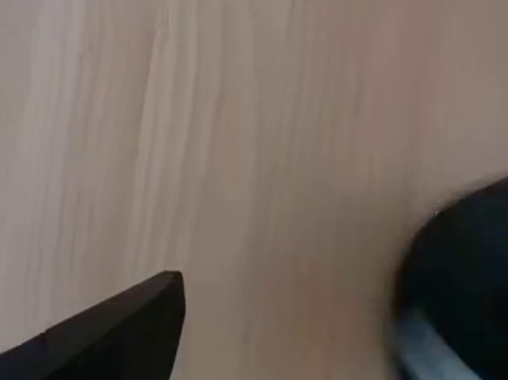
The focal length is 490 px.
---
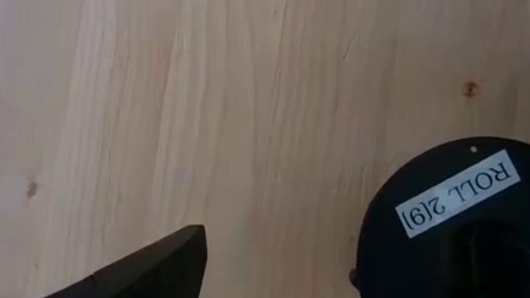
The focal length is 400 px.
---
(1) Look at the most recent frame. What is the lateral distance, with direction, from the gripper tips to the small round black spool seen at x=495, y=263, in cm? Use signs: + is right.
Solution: 3.7
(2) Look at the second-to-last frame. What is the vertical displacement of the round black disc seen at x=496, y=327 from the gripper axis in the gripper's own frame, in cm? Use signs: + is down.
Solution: 0.7
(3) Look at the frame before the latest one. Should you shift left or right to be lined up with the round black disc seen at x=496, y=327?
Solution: right
